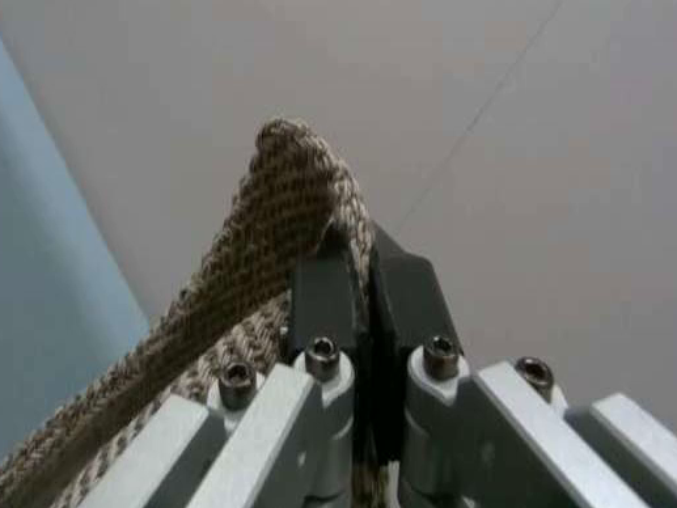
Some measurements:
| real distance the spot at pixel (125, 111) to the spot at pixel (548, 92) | 0.80 meters |
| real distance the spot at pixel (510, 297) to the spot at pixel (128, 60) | 0.84 meters |
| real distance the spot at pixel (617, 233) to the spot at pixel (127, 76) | 0.94 meters |
